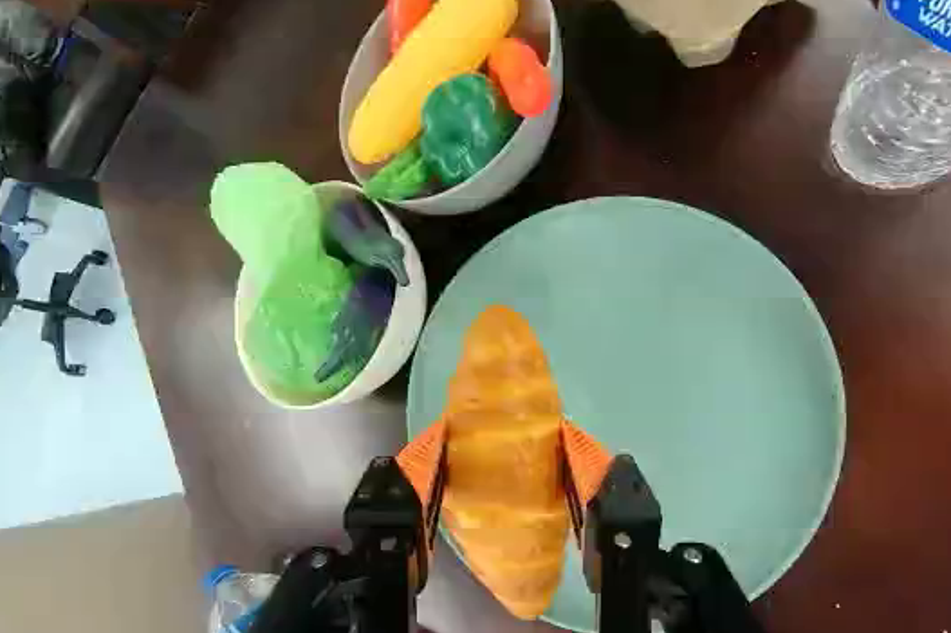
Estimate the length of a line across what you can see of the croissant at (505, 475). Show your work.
True size ≈ 13.1 cm
Endpoints: (503, 307), (508, 610)
Apparent size = √((508 - 503)² + (610 - 307)²) = 303 px
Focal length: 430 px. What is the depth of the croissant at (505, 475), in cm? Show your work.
Depth = focal length · true size / apparent size = 430 · 13.1 / 303 = 18.6 cm
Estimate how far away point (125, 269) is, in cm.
55.5
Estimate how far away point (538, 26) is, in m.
0.274
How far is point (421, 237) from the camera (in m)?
0.346
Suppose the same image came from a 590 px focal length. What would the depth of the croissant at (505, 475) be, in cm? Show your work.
Depth = focal length · true size / apparent size = 590 · 13.1 / 303 = 25.5 cm
